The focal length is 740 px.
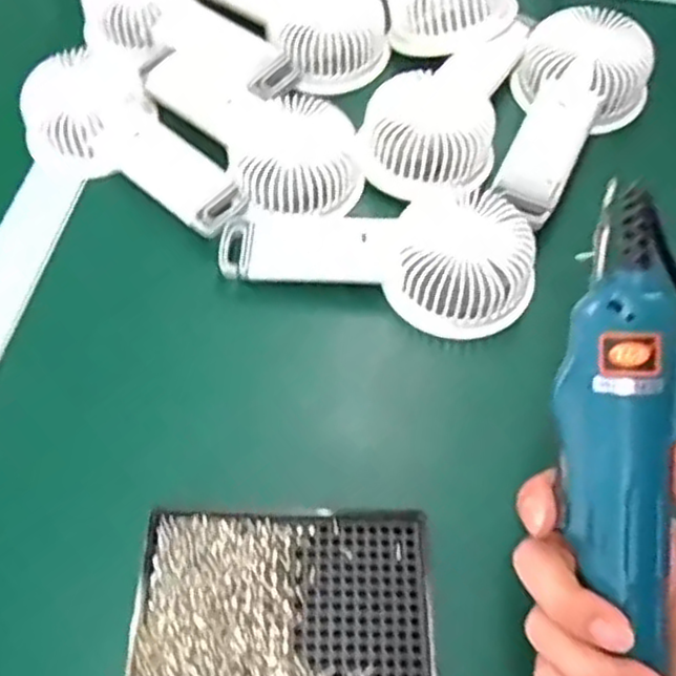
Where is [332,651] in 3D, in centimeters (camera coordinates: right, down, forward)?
(-0.4, 14.4, 34.2)

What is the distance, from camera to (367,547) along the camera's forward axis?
0.367m

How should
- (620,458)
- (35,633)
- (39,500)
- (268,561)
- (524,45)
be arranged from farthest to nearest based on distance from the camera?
(524,45) > (39,500) > (35,633) > (268,561) > (620,458)

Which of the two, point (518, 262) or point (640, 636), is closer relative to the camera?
point (640, 636)

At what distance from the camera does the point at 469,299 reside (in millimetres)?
426

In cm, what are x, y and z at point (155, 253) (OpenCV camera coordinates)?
(-13.6, -6.2, 54.3)

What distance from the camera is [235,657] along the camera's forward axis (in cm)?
33.6

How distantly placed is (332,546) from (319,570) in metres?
0.013

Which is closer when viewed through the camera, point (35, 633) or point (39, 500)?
point (35, 633)

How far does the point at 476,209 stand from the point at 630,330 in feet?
0.569

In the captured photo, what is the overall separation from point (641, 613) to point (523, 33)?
40.4 cm

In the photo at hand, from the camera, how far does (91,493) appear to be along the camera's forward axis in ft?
1.591

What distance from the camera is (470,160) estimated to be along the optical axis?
0.475 metres

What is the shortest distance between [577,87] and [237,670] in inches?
15.97

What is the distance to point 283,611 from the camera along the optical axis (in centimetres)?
35.0

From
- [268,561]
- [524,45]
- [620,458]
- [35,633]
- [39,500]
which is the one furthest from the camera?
[524,45]

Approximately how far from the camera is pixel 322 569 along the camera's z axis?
36.1 cm

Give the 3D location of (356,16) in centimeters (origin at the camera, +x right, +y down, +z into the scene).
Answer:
(1.2, -23.3, 54.1)

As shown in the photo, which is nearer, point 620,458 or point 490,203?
point 620,458

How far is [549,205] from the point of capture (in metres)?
0.462

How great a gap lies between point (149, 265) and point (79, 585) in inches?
8.96

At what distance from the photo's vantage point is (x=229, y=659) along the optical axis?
0.335 metres

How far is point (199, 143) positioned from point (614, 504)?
0.337 meters
